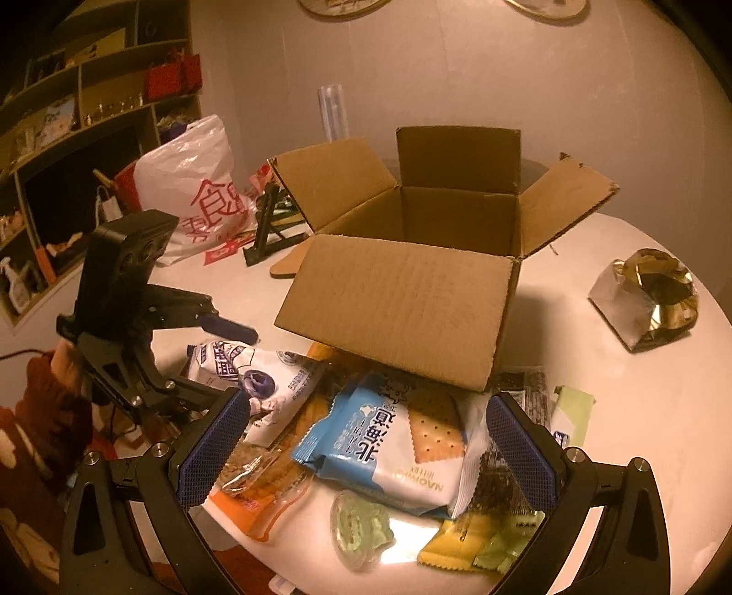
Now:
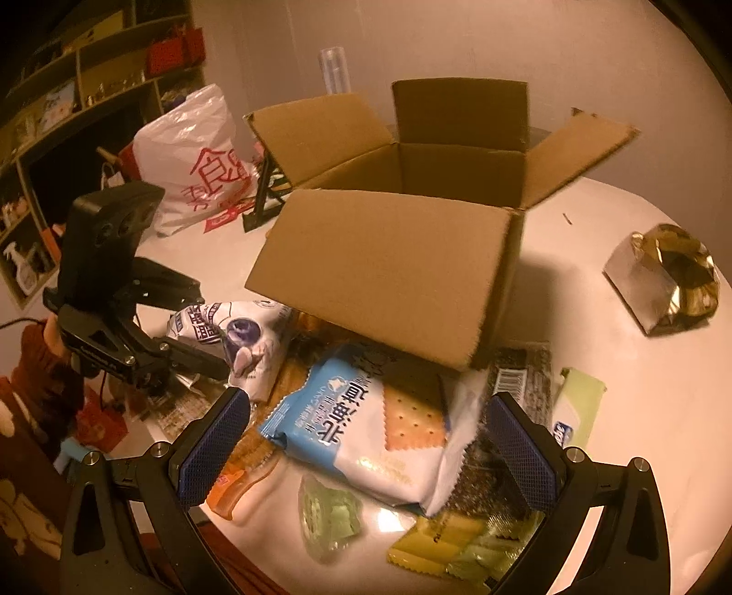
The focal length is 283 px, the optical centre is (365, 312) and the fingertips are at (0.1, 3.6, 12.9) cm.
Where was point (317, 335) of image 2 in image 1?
[334, 370]
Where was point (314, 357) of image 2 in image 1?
[335, 388]
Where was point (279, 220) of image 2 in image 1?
[299, 260]
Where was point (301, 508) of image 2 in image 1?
[334, 524]
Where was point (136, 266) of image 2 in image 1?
[147, 293]
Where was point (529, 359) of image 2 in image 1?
[526, 380]
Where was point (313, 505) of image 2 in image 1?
[353, 519]
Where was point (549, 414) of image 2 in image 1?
[547, 425]
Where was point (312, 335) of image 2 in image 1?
[329, 368]
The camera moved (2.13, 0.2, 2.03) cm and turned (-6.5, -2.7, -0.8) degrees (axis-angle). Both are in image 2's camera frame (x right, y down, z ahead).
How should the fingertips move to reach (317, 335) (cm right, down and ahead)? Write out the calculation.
In image 1: (334, 370)
Lens distortion: small
Corrected for the turn = (334, 370) rotated by (6.5, 2.7, 0.8) degrees = (347, 337)
Parallax in x = 347 - 317 = 30 px
Pixels from centre = 347 - 365 = -18 px
Depth = (focal length * move right - pixels from centre * move ahead) / parallax = (283 * 2.13 - (-18) * 2.03) / 30 = (602.79 - (-36.54)) / 30 = 639.33 / 30 = 21.3 cm
Right of the camera = (x - centre x) * depth / focal length = (317 - 365) * 21.3 / 283 = -3.6 cm
Down from the camera = (y - centre y) * depth / focal length = (335 - 312) * 21.3 / 283 = 1.7 cm
From the fingertips = (right, down, depth) - fingertips = (-3.6, 1.7, 21.3) - (0.1, 3.6, 12.9) = (-3.7, -1.9, 8.4) cm
Between the fingers? no
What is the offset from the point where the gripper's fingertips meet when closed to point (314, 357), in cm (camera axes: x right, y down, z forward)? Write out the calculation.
In image 1: (335, 388)
Lens distortion: small
Corrected for the turn = (335, 388) rotated by (6.5, 2.7, 0.8) degrees = (348, 354)
Parallax in x = 348 - 314 = 34 px
Pixels from centre = 348 - 365 = -17 px
Depth = (focal length * move right - pixels from centre * move ahead) / parallax = (283 * 2.13 - (-17) * 2.03) / 34 = (602.79 - (-34.51)) / 34 = 637.3 / 34 = 18.7 cm
Right of the camera = (x - centre x) * depth / focal length = (314 - 365) * 18.7 / 283 = -3.4 cm
Down from the camera = (y - centre y) * depth / focal length = (357 - 312) * 18.7 / 283 = 3.0 cm
From the fingertips = (right, down, depth) - fingertips = (-3.4, 3.0, 18.7) - (0.1, 3.6, 12.9) = (-3.5, -0.6, 5.8) cm
Between the fingers? no
